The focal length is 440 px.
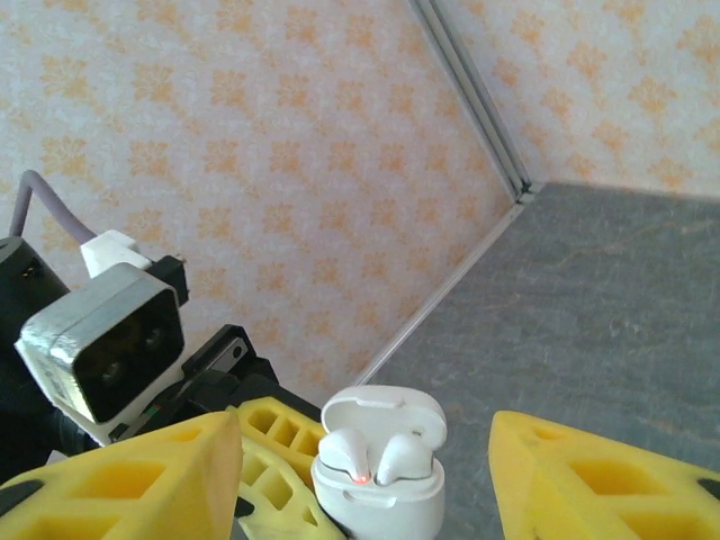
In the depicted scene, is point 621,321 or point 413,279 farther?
point 413,279

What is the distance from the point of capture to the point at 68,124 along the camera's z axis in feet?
1.74

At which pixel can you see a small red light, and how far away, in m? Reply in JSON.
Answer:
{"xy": [358, 479], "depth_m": 0.143}

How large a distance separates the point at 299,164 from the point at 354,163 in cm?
9.5

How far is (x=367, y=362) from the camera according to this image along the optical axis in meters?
0.84

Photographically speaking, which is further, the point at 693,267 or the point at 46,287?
the point at 693,267

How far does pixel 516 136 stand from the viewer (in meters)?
0.81

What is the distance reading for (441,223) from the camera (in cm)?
83.8

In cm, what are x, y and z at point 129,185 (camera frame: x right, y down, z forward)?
(-31.1, -10.8, 57.9)

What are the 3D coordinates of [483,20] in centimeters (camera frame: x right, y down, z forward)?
(18.0, -37.3, 66.2)

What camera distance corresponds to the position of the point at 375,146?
732 mm

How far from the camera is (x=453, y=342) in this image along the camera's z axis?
684 mm

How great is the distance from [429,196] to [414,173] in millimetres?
54

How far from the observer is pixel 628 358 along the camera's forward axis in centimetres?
51.2

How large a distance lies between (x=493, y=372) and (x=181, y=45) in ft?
1.97

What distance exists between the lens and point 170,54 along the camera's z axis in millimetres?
562

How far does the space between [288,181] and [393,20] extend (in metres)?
0.30

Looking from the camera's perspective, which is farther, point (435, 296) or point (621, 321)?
point (435, 296)
